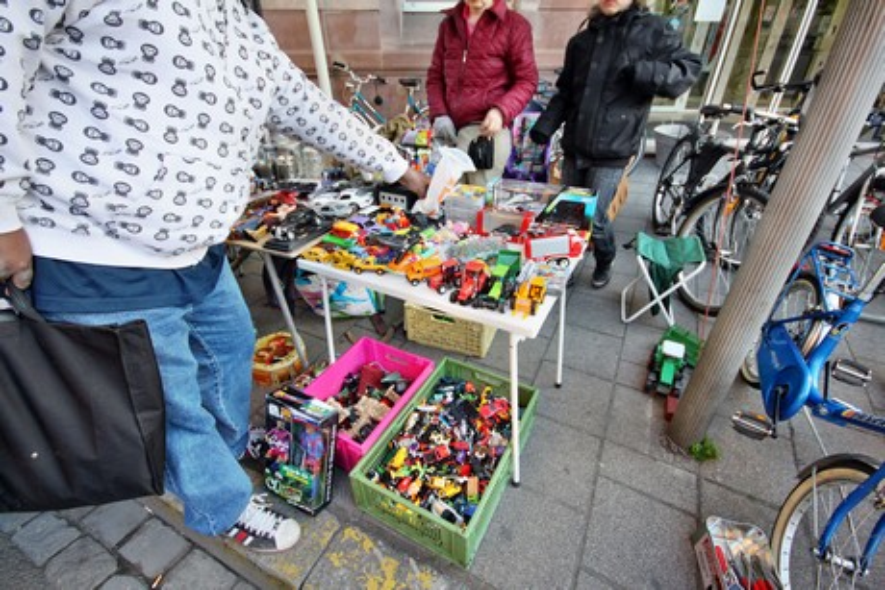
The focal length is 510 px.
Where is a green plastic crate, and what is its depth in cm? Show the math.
Position in the image: (422, 517)
Opposite edges: (406, 537), (501, 375)
Size in pixels = √((501 - 406)² + (537 - 375)²) = 188 px
True size ≈ 54.2 cm
Depth = focal length · true size / size in pixels = 510 · 54.2 / 188 = 147.0 cm
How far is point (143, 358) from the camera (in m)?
1.078
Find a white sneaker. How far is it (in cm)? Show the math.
Position in the image: (264, 527)
Opposite edges: (237, 519), (299, 537)
Size in pixels = √((299 - 237)² + (537 - 519)²) = 65 px
True size ≈ 19.1 cm
Depth = focal length · true size / size in pixels = 510 · 19.1 / 65 = 149.9 cm
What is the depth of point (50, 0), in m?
0.821
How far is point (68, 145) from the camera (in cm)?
92.3
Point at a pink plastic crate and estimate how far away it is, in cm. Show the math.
Position in the image: (354, 364)
Opposite edges: (335, 464), (395, 348)
Size in pixels = √((395 - 335)² + (464 - 348)²) = 131 px
True size ≈ 49.6 cm
Depth = focal length · true size / size in pixels = 510 · 49.6 / 131 = 193.1 cm
